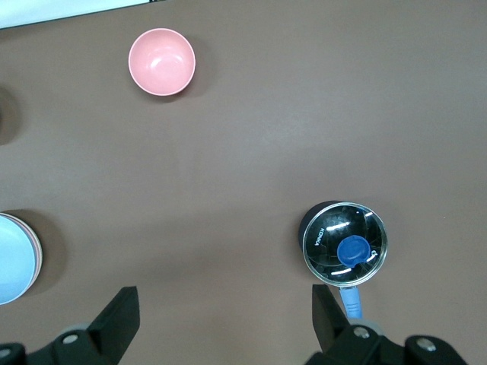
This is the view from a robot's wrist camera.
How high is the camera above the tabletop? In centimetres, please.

66.6cm

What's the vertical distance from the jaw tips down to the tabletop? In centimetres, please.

50.6cm

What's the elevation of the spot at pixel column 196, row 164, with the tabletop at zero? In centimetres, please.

0.0cm

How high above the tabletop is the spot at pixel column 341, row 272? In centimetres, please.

7.2cm

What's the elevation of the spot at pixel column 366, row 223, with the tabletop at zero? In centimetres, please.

7.4cm

